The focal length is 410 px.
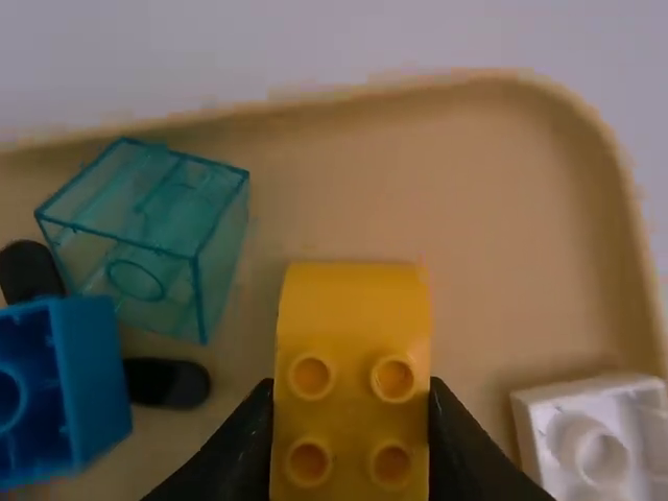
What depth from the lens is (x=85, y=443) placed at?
79 mm

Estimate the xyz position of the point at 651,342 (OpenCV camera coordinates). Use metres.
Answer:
(0.073, 0.021, 0.095)

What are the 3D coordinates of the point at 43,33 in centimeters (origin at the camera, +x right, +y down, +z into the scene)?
(-8.2, -6.0, 11.0)

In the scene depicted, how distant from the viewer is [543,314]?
105 mm

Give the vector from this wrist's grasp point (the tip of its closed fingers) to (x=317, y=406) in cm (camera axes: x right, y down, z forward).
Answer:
(-0.6, -0.4, -1.3)

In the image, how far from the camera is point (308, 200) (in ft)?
0.35

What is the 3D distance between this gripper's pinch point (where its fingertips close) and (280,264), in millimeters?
37

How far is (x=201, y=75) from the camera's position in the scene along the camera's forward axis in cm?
11.0

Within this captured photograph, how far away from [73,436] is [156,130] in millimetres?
70

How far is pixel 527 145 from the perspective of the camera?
0.353 feet

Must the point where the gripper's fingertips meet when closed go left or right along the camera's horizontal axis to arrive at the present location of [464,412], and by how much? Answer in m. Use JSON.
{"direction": "right", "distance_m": 0.022}

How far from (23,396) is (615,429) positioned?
0.412 feet

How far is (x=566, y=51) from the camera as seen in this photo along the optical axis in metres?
0.11

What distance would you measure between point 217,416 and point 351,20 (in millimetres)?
111

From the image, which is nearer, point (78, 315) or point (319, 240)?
point (78, 315)

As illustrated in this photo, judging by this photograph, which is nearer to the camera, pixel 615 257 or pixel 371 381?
pixel 371 381

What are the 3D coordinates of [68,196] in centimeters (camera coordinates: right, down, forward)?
(-5.8, -1.2, 8.5)

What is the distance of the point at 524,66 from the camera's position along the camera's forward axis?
11.2 centimetres

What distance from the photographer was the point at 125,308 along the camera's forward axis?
93mm

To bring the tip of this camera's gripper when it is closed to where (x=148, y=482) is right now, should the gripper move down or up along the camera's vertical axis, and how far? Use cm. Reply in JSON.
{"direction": "down", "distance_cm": 2.2}

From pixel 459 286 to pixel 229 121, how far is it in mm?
72

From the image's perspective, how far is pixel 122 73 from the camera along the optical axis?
11.0 cm

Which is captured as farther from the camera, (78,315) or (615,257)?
(615,257)

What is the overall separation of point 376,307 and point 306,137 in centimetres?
4.9

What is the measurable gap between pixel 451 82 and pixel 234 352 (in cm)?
8.6
